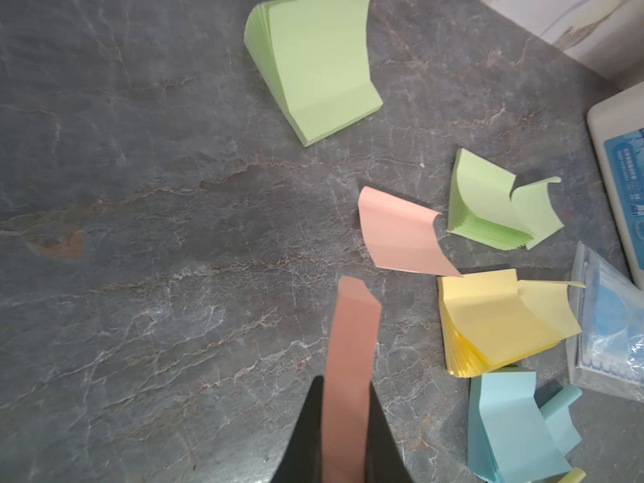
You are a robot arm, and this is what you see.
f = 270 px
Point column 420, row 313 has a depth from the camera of 21.6 cm.
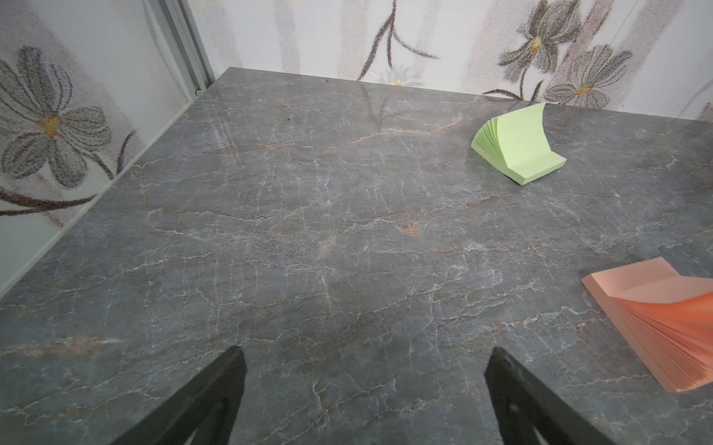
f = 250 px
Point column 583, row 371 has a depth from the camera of 16.0 cm.
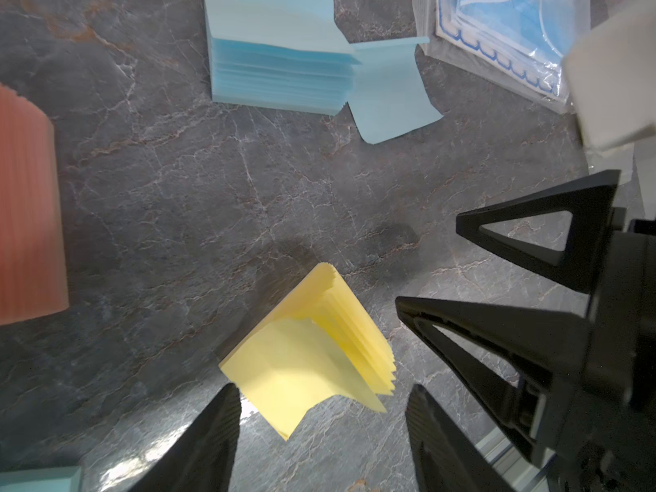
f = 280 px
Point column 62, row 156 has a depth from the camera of 11.5 cm.
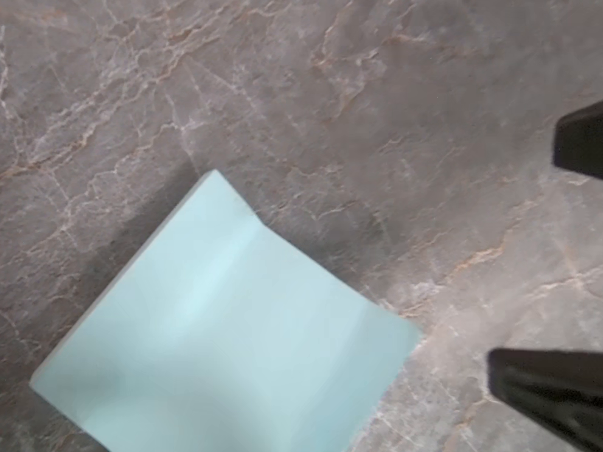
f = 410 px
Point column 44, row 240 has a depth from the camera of 10.4 cm.
